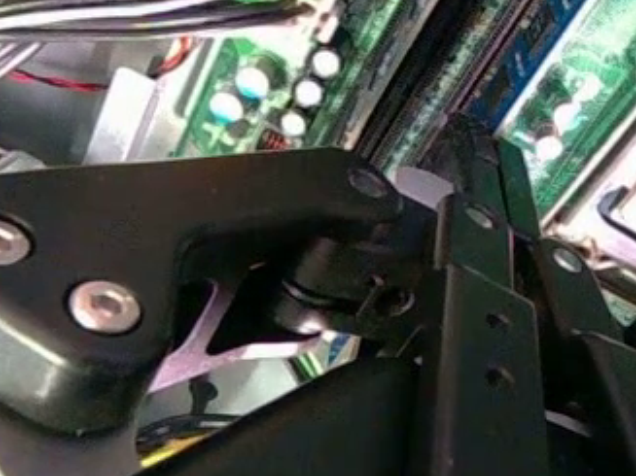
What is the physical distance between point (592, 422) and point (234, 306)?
0.051 metres

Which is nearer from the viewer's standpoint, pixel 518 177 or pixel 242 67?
pixel 518 177

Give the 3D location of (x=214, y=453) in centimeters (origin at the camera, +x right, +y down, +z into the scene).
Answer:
(-0.9, 1.9, 6.9)

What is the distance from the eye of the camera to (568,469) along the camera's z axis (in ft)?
0.276

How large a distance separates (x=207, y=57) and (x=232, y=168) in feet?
0.337

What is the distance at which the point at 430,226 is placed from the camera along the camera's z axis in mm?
123

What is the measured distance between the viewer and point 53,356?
70 millimetres

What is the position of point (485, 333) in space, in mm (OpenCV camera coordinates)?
(19, 11, 88)

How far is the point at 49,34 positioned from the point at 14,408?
0.262ft

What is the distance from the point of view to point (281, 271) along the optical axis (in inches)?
4.37

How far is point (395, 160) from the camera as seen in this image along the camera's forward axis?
0.195m

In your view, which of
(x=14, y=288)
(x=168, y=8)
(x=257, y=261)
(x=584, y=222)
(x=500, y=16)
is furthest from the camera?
(x=584, y=222)

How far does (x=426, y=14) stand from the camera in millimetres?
153

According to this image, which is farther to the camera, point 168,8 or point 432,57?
point 432,57

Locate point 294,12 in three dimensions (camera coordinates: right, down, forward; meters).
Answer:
(-0.004, -0.044, 0.151)

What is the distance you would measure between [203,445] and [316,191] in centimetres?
4.6

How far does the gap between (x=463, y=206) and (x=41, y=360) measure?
71mm

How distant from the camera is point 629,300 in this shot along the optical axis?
0.203 meters

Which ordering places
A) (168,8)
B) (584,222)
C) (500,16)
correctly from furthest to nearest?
(584,222) > (500,16) > (168,8)

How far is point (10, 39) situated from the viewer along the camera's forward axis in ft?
0.443

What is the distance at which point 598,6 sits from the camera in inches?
6.41

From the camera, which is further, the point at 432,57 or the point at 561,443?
the point at 432,57
